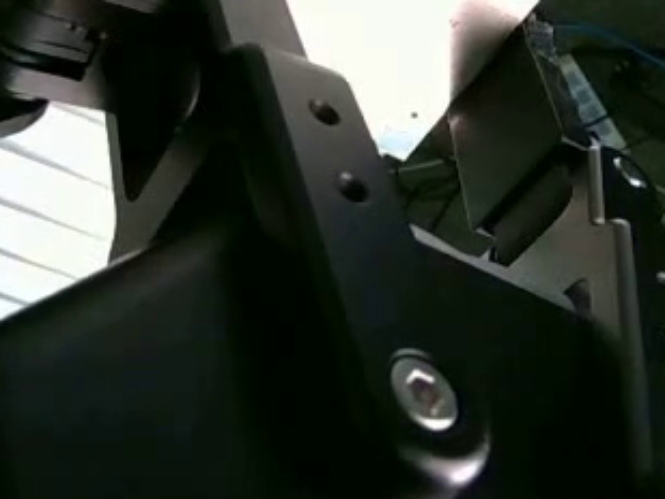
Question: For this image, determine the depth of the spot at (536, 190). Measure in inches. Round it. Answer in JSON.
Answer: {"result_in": 5}

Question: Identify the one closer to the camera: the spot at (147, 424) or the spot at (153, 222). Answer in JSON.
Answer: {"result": "spot at (147, 424)"}

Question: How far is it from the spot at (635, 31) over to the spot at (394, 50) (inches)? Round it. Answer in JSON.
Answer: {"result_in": 50}

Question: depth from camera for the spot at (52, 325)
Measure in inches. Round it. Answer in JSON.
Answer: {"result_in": 3}

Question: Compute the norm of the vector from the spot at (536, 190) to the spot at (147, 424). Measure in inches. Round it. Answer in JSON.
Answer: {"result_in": 3}

